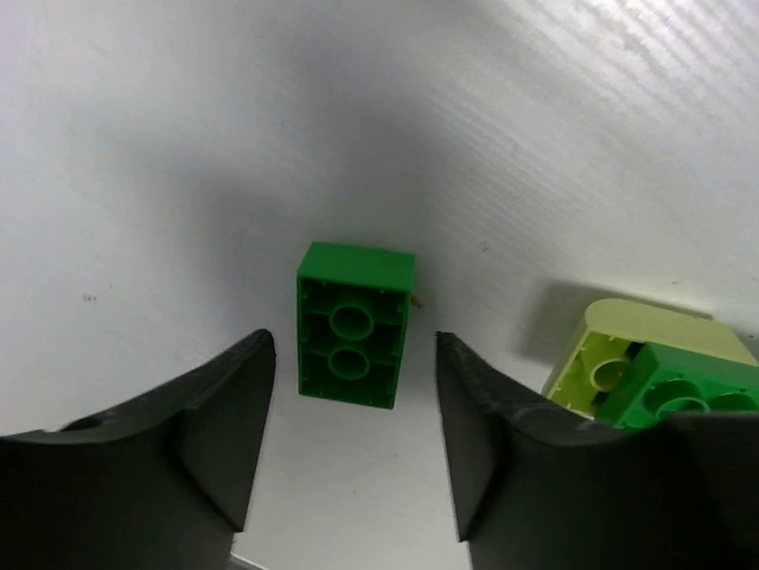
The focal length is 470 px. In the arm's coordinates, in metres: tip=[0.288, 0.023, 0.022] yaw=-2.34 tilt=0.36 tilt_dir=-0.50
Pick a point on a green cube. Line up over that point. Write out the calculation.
Green cube: at (354, 290)
Spot straight below the gripper: (353, 341)
Error right in the image ≈ 0.002 m
Error up in the image ≈ 0.023 m
Image right, in the arm's axes = (cos(yaw), sin(yaw)) = (cos(-2.34), sin(-2.34)) = (-0.696, -0.718)
Image up, in the arm's axes = (-sin(yaw), cos(yaw)) = (0.718, -0.696)
Move = error right × image right + error up × image up = 0.002 × (-0.696, -0.718) + 0.023 × (0.718, -0.696) = (0.015, -0.017) m
Target = tip + move = (0.288, 0.023) + (0.015, -0.017) = (0.303, 0.006) m
Distance to move = √(0.015² + (-0.017)²) = 0.023 m
Lined up to begin with (within 0.02 m)? 0.023 ≥ 0.02, so no
